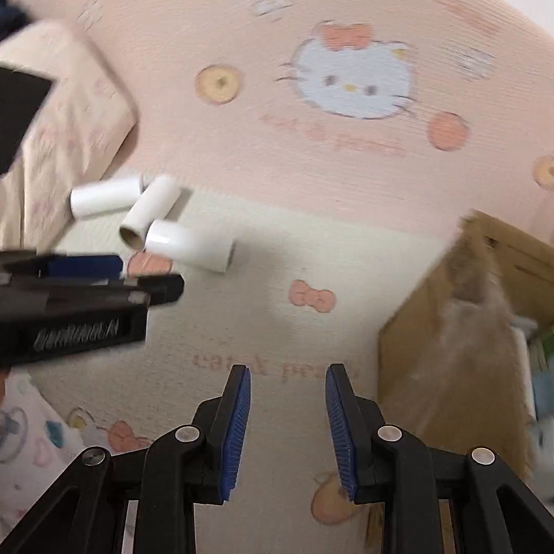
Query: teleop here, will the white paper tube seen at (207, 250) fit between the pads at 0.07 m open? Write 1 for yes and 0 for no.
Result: 1
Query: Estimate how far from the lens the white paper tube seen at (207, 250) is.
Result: 0.37 m
